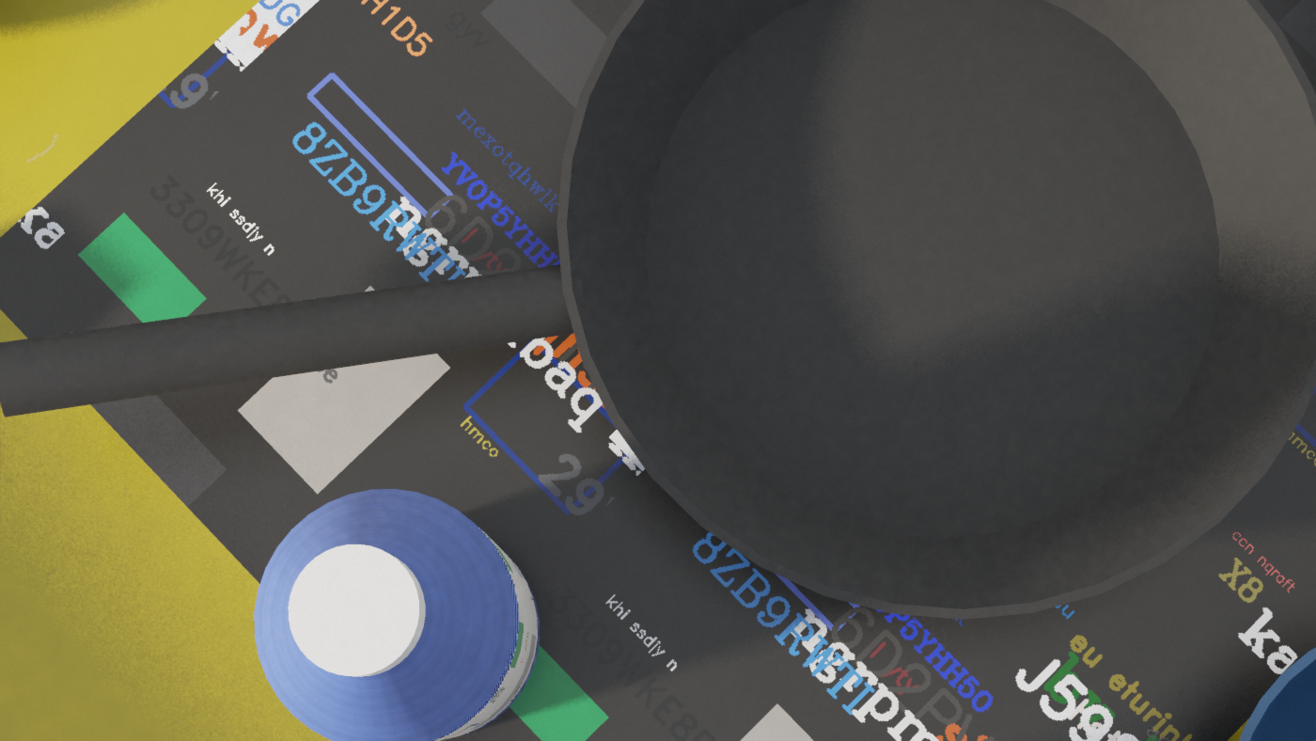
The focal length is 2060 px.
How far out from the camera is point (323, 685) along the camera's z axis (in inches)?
19.76

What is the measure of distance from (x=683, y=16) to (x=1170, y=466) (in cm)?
20.8

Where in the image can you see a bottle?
(394, 621)

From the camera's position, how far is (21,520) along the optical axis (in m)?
0.658

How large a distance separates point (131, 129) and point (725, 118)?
195mm

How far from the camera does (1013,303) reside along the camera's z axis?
66.6 centimetres

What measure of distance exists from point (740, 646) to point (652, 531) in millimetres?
46

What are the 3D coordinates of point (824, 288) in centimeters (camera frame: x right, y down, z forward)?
(5.4, -2.7, 66.6)

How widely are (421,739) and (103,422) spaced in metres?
0.200

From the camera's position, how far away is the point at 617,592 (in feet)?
2.149

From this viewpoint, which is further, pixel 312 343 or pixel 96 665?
pixel 96 665

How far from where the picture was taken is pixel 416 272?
0.670 m

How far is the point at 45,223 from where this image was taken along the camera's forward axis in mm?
672

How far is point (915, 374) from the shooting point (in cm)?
66.2

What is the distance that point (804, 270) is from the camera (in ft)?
2.189

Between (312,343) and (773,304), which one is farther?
(773,304)

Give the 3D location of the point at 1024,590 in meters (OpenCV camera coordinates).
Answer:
(0.110, 0.066, 0.618)
